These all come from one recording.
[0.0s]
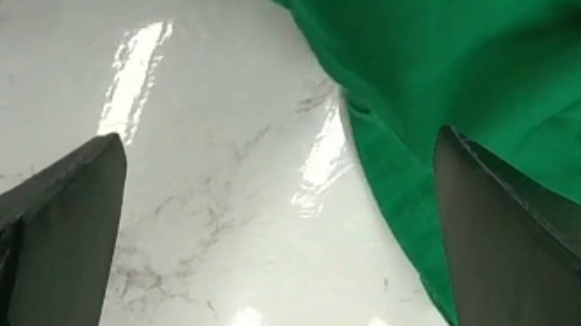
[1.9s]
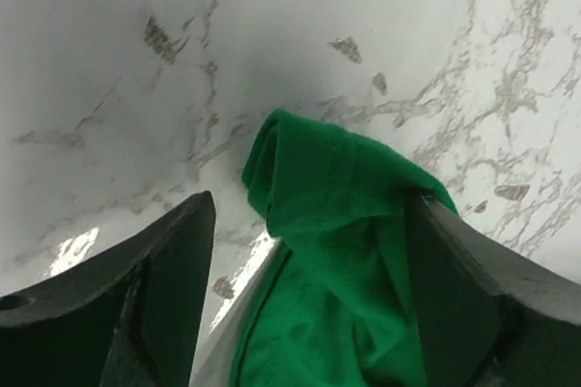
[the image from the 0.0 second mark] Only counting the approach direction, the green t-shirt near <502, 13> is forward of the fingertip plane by two inches.
